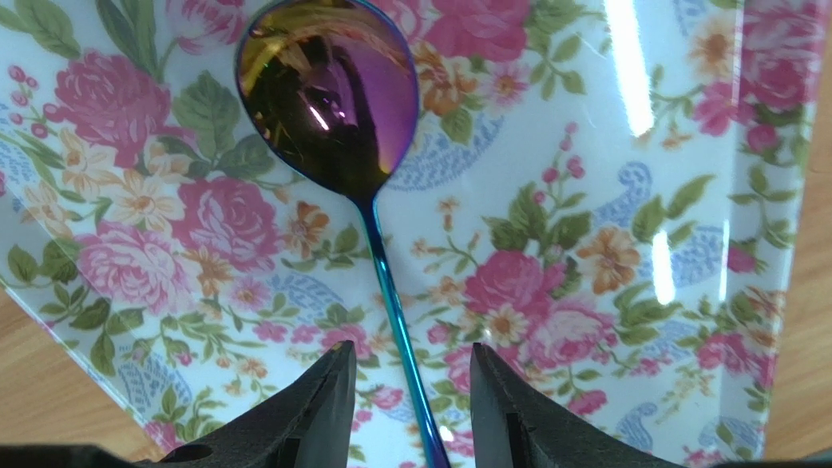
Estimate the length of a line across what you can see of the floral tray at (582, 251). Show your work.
Real size ≈ 22.8 cm
Opposite edges: (5, 287), (785, 287)
Size in pixels = 785 - 5 = 780 px
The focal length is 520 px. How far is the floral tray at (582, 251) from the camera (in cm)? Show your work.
Depth = focal length * real size / size in pixels = 520 * 22.8 / 780 = 15.2 cm
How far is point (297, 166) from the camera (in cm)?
12.6
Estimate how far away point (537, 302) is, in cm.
17.4
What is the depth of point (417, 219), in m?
0.152
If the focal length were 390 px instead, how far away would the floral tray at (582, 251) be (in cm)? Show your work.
Depth = focal length * real size / size in pixels = 390 * 22.8 / 780 = 11.4 cm
